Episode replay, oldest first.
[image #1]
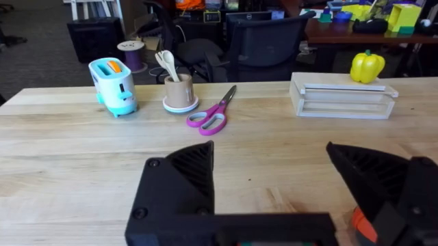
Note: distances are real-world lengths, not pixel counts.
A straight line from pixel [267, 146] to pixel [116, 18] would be 287.6 centimetres long.
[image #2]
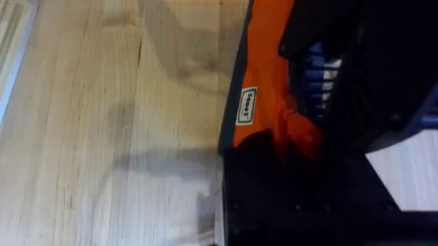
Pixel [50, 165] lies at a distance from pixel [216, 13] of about 25.2 centimetres.
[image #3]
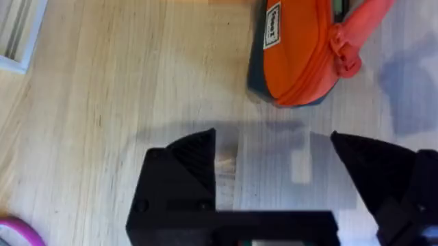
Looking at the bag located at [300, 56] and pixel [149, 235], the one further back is the bag located at [300, 56].
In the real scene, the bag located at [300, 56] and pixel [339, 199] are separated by 15.0 centimetres, point to point.
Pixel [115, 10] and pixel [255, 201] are 25.5 centimetres apart.
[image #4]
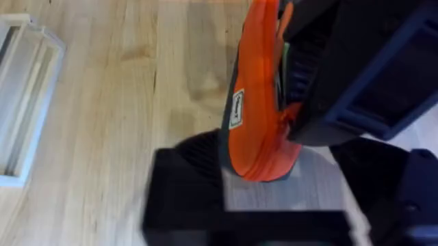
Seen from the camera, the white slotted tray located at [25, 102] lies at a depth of 30.0 centimetres.
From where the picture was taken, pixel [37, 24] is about 28.9 centimetres away.
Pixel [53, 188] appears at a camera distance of 28.3 centimetres.
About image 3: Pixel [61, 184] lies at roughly 26.0 centimetres from the camera.
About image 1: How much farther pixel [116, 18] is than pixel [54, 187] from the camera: 237.1 centimetres.
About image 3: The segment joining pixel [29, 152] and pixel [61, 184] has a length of 4.9 centimetres.
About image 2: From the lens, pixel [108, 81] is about 28.2 centimetres away.
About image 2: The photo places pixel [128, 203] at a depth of 25.6 centimetres.
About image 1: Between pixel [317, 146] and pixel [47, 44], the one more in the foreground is pixel [317, 146].
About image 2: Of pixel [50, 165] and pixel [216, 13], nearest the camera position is pixel [50, 165].
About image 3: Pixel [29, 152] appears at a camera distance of 26.5 centimetres.
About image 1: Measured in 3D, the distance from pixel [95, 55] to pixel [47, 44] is 82.0 centimetres.
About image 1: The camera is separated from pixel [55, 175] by 38.6 centimetres.
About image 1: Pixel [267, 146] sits 42.1 centimetres from the camera.
